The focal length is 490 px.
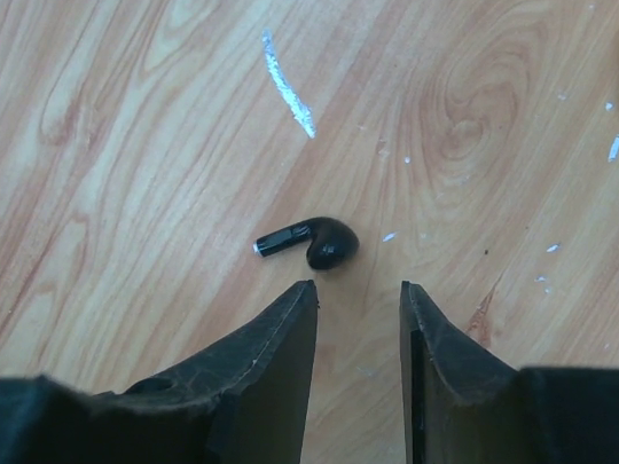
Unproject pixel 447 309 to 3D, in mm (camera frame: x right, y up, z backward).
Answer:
(46, -26, -158)

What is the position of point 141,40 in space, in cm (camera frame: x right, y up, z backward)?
(-4.9, 5.7, -15.4)

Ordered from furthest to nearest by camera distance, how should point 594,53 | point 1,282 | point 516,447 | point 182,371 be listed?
point 1,282 > point 594,53 > point 182,371 > point 516,447

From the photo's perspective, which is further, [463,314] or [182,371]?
[463,314]

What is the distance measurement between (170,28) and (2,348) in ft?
0.37

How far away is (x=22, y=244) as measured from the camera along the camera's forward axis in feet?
0.54

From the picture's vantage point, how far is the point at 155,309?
0.16 m

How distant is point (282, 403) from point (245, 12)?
0.11 meters

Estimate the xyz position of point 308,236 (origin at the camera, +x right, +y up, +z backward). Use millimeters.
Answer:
(0, -1, -156)

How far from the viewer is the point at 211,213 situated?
15.9cm

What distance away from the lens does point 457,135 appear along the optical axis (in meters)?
0.15

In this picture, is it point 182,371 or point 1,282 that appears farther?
point 1,282

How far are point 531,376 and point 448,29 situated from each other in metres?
0.14

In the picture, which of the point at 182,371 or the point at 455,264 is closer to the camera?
the point at 182,371

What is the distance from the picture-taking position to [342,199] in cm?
15.6

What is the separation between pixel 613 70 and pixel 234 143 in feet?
0.40

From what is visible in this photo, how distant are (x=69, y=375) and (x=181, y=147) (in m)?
0.08

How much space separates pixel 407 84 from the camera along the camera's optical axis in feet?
0.49

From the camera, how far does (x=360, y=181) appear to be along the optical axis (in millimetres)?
155

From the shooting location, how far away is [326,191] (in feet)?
0.51

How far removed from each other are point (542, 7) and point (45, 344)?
189 millimetres

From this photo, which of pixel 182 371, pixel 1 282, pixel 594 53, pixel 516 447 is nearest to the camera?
pixel 516 447

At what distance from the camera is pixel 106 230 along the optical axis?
6.35 inches
